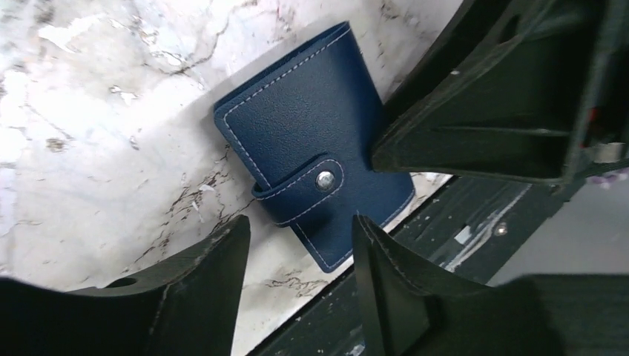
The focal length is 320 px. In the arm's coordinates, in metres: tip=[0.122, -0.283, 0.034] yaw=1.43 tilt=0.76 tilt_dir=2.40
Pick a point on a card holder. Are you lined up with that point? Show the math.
Card holder: at (300, 120)
Where the gripper would land if lowered straight down: (297, 218)
Gap right in the image ≈ 0.002 m
Gap up in the image ≈ 0.047 m
Image right, in the arm's axes = (cos(yaw), sin(yaw)) = (cos(1.43), sin(1.43)) = (0.140, 0.990)
Image up, in the arm's axes = (-sin(yaw), cos(yaw)) = (-0.990, 0.140)
Move = gap right × image right + gap up × image up = 0.002 × (0.140, 0.990) + 0.047 × (-0.990, 0.140) = (-0.046, 0.009) m
New position = tip + move = (0.122, -0.283) + (-0.046, 0.009) = (0.076, -0.274) m
Length of the move = √((-0.046)² + 0.009²) = 0.047 m
Lined up (within 0.02 m)? 0.047 ≥ 0.02, so no
